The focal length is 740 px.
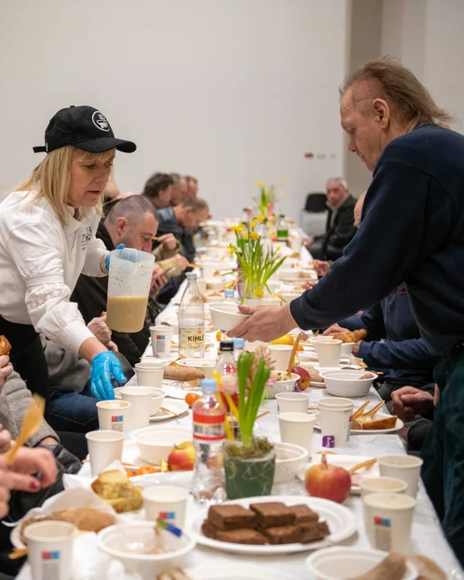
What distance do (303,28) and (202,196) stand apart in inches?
108

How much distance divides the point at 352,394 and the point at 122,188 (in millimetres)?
8812

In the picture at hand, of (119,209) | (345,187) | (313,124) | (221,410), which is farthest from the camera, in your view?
(313,124)

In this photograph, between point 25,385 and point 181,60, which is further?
point 181,60

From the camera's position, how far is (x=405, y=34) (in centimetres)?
938

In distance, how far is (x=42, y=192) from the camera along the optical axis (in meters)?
2.30

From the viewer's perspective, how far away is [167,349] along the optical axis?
2.53 m

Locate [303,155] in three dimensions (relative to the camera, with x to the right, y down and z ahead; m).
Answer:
(1.03, -1.94, 10.66)

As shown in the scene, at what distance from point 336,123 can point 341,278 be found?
363 inches

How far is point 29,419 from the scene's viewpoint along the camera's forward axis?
108 centimetres

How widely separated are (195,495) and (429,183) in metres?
0.87

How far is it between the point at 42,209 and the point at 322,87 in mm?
8931

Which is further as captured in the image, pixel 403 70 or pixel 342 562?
pixel 403 70

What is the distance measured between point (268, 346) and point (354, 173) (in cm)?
978

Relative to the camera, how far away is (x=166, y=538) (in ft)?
3.54

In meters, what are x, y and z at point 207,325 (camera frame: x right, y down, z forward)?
(-0.10, 0.15, 3.08)

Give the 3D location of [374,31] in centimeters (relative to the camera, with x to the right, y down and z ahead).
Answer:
(215, -392, 1119)

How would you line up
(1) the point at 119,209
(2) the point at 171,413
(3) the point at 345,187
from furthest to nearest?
(3) the point at 345,187 > (1) the point at 119,209 > (2) the point at 171,413

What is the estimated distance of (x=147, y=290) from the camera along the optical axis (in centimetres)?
252

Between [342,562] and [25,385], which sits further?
[25,385]

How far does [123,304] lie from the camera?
8.07 feet

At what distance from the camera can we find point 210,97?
10.5 m

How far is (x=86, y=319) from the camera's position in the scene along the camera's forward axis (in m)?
3.43
